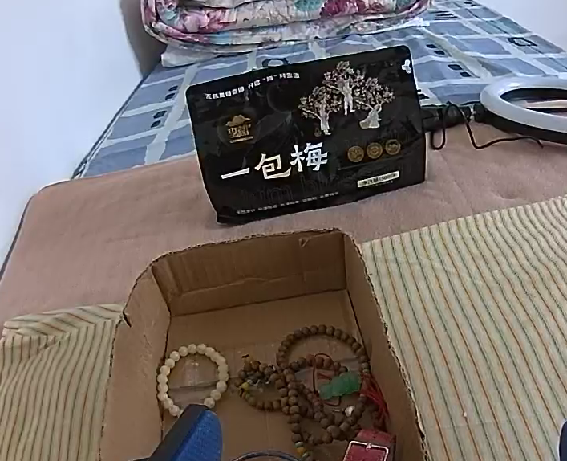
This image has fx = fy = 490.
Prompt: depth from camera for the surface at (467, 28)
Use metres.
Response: It's about 1.16 metres away.

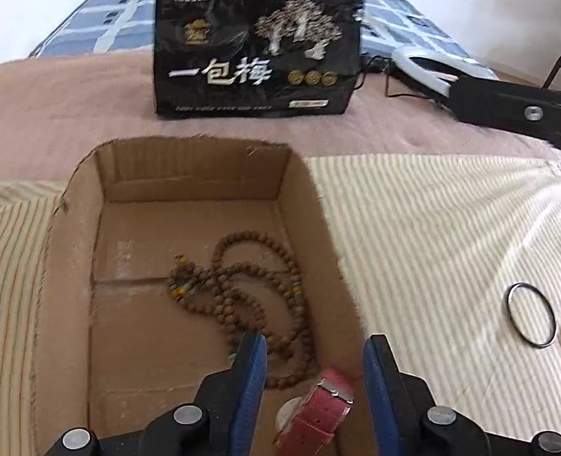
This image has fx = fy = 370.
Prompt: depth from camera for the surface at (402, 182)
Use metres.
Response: It's about 0.38 metres away.

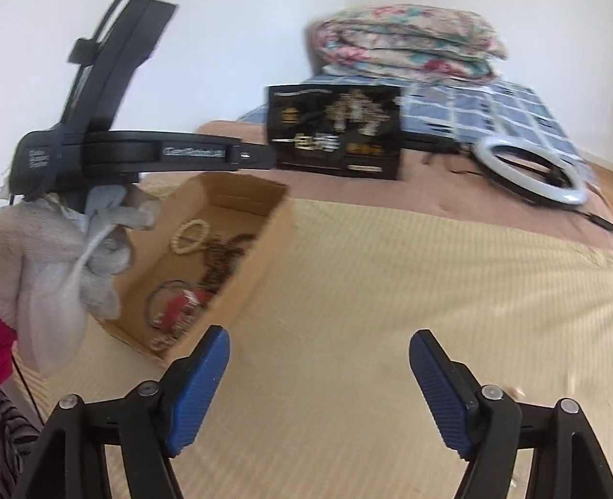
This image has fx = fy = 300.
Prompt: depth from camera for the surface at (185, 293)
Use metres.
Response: It's about 0.26 metres away.

